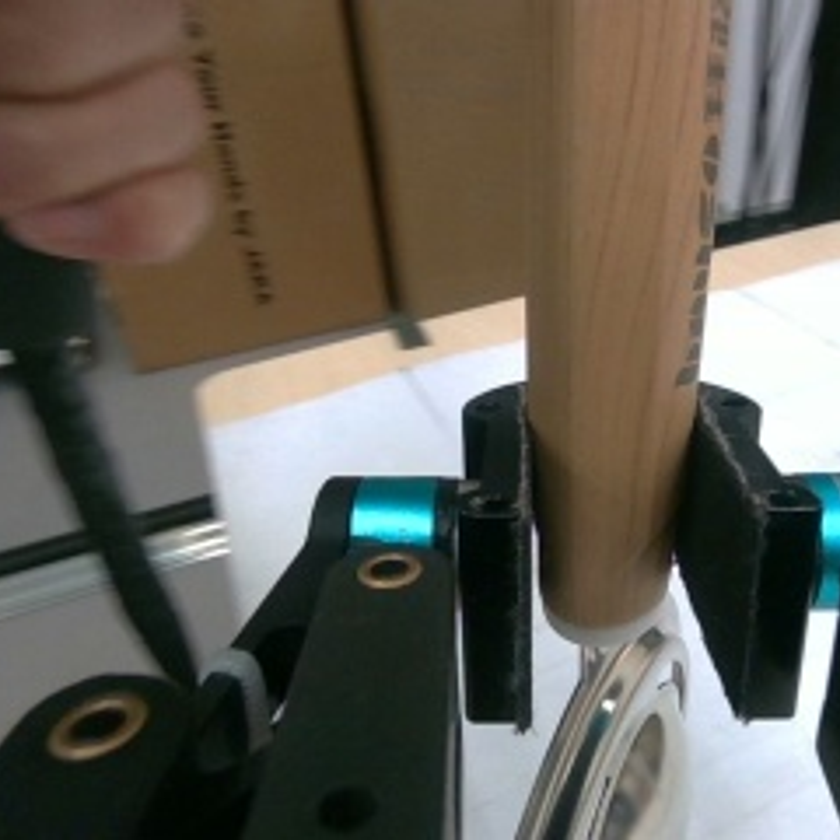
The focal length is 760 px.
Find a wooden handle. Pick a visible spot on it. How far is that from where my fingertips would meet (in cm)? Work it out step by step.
Where the fingertips would meet: pixel (584, 463), depth ~ 11.2 cm
Wooden handle: pixel (635, 50), depth ~ 7.6 cm
Ahead = object depth - fingertip depth = 7.6 - 11.2 = -3.6 cm
Right of the fingertips ~ 0.2 cm
Down from the fingertips ~ -4.3 cm
Total distance = sqrt(ahead**2 + right**2 + down**2) = sqrt((-3.6)**2 + 0.2**2 + (-4.3)**2) = 5.6 cm
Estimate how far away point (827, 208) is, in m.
1.435
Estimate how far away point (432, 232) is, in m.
1.839
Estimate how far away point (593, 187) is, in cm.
8.2
